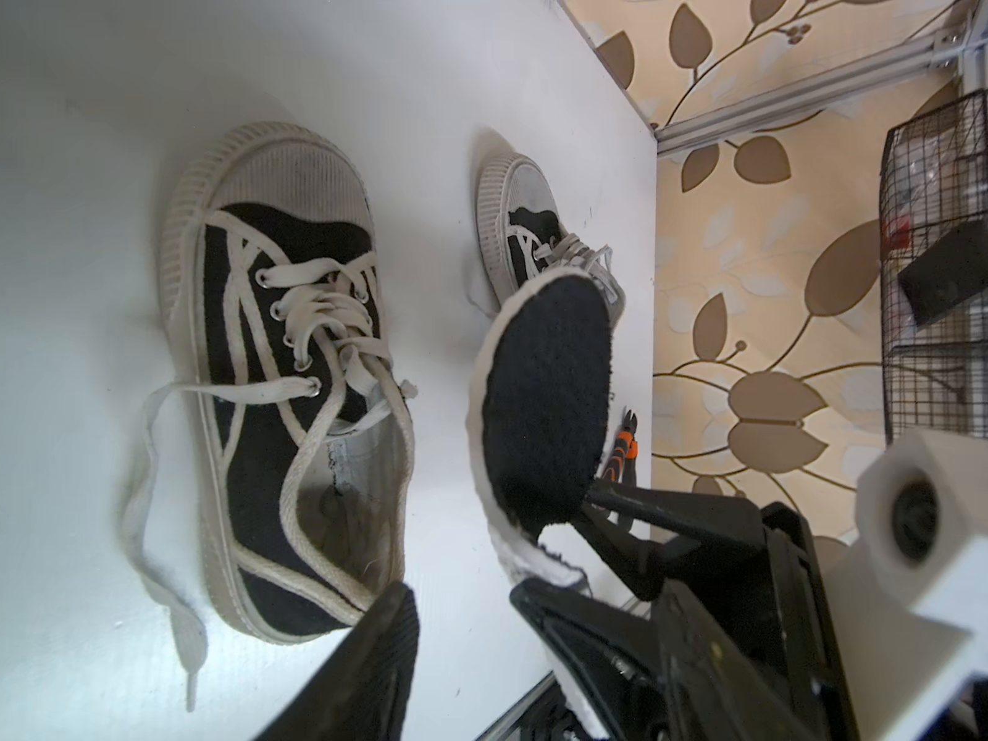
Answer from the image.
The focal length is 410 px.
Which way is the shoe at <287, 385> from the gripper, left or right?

left

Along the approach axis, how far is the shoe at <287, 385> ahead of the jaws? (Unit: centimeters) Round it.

9

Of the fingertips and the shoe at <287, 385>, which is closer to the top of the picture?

the shoe at <287, 385>

